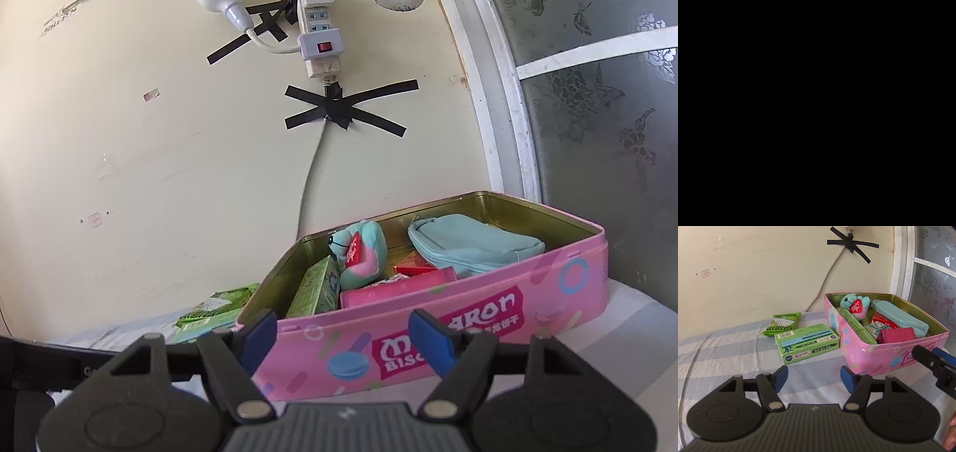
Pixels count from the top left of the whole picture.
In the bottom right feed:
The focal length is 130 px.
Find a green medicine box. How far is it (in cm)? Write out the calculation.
Position in the image: (807, 343)
Edge pixels: (779, 350), (836, 333)
Span in the image = sqrt((836 - 779)^2 + (350 - 333)^2) = 59 px
Actual span: about 12.4 cm
Distance from the camera = focal length * actual span / span in the image = 130 * 12.4 / 59 = 27.3 cm
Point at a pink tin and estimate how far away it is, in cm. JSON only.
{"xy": [895, 354], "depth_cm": 18.7}
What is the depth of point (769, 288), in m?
0.380
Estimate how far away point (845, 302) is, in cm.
37.5
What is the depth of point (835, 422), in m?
0.050
